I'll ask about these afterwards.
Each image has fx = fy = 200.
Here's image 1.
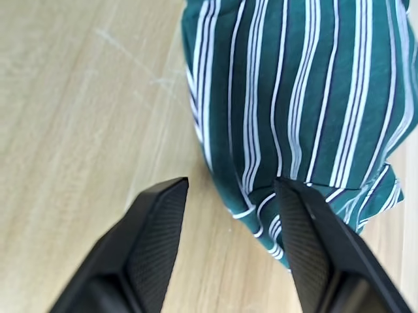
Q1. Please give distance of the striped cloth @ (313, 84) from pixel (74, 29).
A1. 144 millimetres

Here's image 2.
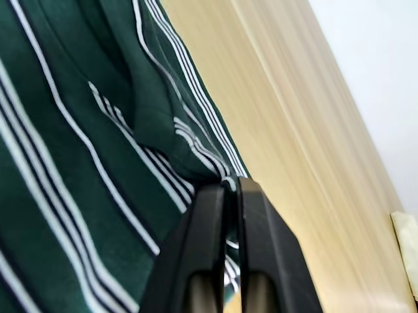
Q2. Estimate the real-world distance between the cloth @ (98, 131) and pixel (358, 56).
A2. 692 millimetres

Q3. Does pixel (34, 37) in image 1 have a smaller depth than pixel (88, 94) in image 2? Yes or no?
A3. yes

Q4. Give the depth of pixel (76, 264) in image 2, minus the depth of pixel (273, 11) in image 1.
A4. -46 millimetres

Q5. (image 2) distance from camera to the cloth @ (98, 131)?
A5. 101 millimetres

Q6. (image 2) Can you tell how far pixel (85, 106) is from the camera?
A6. 101 millimetres

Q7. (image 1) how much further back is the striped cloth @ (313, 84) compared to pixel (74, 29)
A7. 57 millimetres

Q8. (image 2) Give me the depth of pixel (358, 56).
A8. 538 millimetres

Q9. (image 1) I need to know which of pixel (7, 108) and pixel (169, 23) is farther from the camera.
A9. pixel (169, 23)

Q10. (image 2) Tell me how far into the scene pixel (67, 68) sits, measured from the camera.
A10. 102 millimetres

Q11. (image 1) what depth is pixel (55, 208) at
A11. 82 millimetres

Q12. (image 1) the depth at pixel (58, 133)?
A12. 83 millimetres

